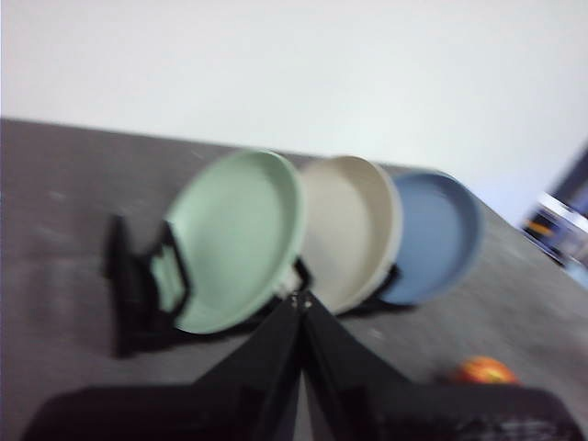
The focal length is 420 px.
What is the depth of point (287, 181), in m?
0.424
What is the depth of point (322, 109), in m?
0.887
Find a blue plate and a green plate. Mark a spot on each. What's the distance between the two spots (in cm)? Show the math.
Blue plate: at (444, 225), depth ≈ 56.6 cm
Green plate: at (235, 220), depth ≈ 46.3 cm
Difference in the image plane ≈ 26.7 cm
Depth difference = 56.6 − 46.3 = 10.3 cm
Total distance = √(difference in the image plane² + depth difference²) = √(26.7² + 10.3²) = 28.6 cm
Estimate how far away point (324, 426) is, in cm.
9.0
